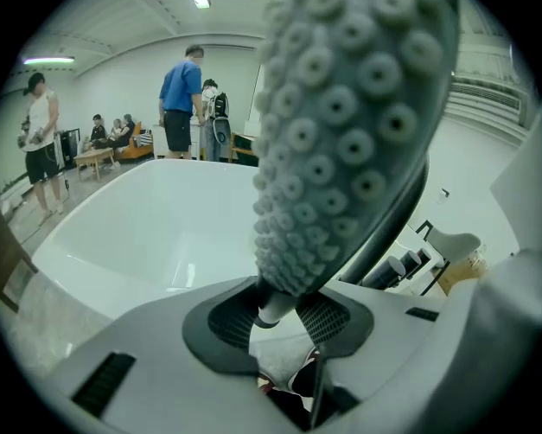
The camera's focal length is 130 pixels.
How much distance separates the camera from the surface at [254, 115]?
It's roughly 219.6 cm from the lens.
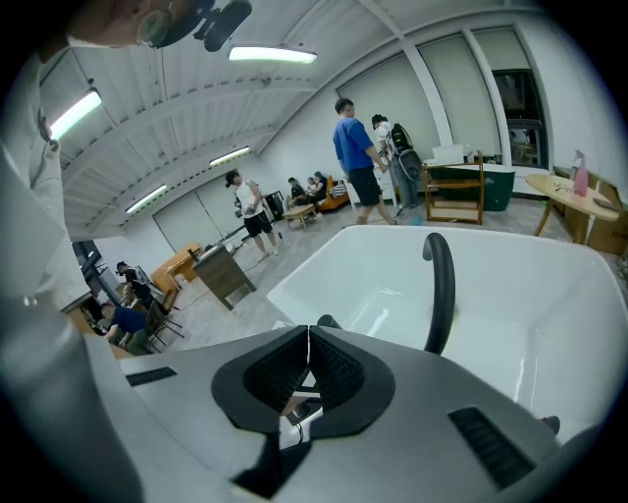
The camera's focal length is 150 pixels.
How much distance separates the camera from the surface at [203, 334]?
It's roughly 149.8 cm from the lens.
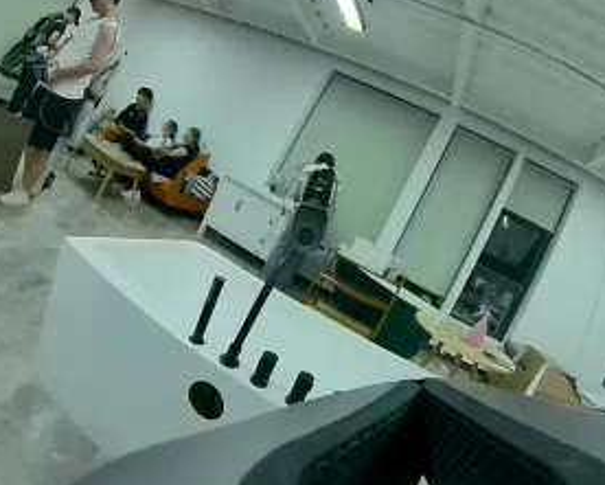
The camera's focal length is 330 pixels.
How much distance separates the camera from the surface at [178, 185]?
It's roughly 371.7 cm from the lens.
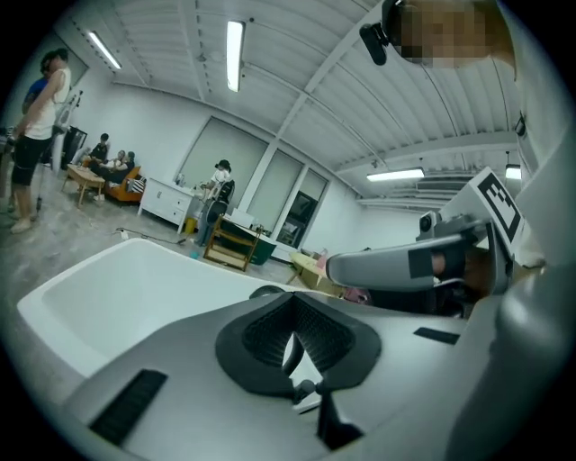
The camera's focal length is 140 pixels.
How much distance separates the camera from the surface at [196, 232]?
It's roughly 248.6 cm from the lens.
